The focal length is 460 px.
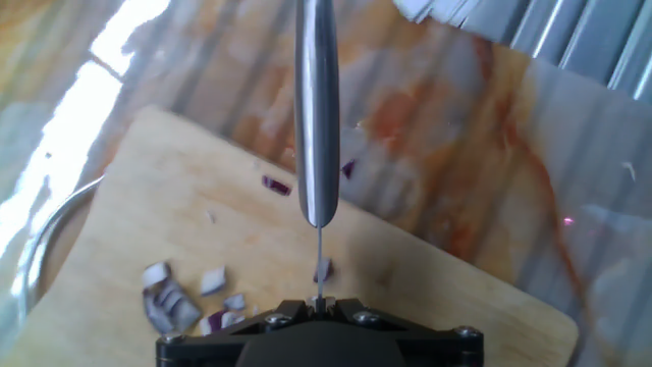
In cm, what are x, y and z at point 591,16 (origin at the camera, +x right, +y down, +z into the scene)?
(19.4, -12.0, 34.1)

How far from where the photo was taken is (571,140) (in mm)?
332

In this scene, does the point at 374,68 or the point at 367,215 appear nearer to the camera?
the point at 367,215

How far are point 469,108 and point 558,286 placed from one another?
0.14 meters

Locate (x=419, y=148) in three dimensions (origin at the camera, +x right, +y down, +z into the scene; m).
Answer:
(0.065, -0.023, 0.333)

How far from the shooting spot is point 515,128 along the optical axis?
0.33 m

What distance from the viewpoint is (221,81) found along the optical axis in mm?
338

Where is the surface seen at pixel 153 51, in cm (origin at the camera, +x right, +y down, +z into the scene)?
(-12.9, -9.4, 34.0)

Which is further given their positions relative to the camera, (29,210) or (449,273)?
(29,210)

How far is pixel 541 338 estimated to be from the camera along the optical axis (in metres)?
0.30

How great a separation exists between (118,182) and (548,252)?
0.30m

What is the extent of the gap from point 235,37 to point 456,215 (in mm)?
207

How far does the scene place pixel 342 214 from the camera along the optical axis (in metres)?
0.31

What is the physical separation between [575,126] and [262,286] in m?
0.25

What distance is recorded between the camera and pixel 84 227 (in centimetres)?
31.5

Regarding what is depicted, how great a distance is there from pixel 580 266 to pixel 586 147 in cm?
8.5

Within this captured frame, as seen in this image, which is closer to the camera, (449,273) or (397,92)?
(449,273)

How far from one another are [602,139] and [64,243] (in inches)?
15.42

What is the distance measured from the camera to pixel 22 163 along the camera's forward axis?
0.34 m

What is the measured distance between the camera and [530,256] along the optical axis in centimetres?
32.6

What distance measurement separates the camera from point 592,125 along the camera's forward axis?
1.093ft
